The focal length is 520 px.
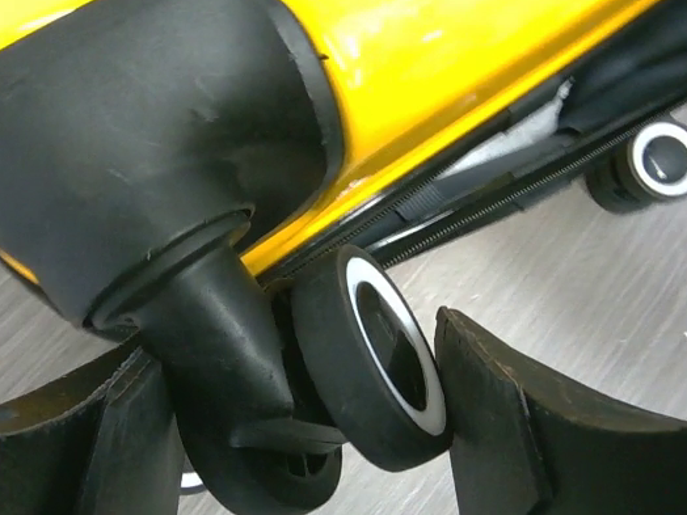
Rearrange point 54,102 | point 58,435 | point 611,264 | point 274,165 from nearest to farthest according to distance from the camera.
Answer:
point 58,435 < point 54,102 < point 274,165 < point 611,264

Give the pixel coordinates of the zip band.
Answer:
(500, 195)

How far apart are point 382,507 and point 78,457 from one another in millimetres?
264

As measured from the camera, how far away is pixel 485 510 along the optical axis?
0.099 metres

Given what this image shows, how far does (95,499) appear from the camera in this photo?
7.4 cm

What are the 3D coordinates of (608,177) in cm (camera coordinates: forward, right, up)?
(34.4, 17.6, 5.3)

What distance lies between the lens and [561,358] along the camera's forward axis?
339 millimetres

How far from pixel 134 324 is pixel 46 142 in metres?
0.039

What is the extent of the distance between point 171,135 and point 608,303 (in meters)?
0.340

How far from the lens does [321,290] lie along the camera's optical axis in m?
0.109

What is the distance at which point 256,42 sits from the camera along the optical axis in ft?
0.327

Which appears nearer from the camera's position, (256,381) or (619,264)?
(256,381)

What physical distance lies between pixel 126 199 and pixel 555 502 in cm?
8.3

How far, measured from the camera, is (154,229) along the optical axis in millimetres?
92

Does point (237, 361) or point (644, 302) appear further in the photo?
point (644, 302)

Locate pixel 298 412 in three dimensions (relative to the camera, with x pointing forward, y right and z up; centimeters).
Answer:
(10.8, -1.0, -3.2)

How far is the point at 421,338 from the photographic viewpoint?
0.132 metres

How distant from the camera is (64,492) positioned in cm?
6.6
